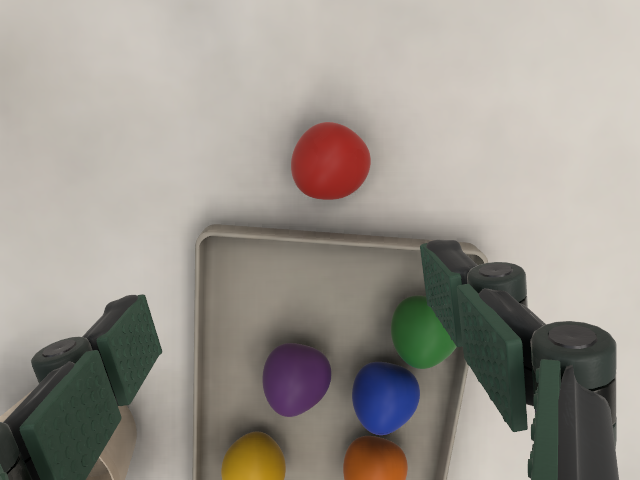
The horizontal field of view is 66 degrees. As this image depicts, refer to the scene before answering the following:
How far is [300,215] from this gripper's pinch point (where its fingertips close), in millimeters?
150

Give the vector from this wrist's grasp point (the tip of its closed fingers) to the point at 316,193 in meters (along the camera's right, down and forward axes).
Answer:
(0.009, -0.051, 0.103)

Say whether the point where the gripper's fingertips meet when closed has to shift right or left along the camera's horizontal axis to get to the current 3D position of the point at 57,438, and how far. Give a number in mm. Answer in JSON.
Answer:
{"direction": "left", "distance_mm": 51}

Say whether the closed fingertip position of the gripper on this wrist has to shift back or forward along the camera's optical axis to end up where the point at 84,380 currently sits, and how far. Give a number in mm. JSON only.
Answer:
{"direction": "back", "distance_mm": 37}

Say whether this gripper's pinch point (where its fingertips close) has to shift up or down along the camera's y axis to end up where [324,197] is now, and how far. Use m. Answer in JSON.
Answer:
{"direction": "up", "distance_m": 0.050}

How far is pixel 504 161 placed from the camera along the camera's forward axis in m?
0.31

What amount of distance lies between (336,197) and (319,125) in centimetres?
4.1

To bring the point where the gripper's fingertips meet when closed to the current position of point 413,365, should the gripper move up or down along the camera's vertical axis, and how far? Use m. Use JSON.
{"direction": "down", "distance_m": 0.051}

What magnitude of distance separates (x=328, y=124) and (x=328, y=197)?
40 millimetres

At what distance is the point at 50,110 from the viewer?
289 millimetres

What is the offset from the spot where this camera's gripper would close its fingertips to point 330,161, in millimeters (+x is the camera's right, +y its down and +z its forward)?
(17, -67, 92)

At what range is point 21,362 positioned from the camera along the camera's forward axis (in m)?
0.34

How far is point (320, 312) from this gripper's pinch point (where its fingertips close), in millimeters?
164

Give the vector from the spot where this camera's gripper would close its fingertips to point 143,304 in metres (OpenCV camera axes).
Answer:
(-0.051, -0.003, 0.007)

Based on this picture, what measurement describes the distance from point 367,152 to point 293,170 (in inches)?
1.68

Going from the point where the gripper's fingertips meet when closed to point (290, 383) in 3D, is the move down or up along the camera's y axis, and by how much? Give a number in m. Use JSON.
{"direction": "down", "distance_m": 0.061}

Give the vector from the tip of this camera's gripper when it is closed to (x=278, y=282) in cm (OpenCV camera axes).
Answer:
(-1.6, 0.2, 15.5)

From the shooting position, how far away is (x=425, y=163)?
30.5 centimetres

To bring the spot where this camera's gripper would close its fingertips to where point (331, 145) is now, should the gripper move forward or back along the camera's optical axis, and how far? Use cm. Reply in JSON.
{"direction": "forward", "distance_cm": 9.2}

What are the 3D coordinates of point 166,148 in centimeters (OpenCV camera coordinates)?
(-9.3, -5.5, 29.8)
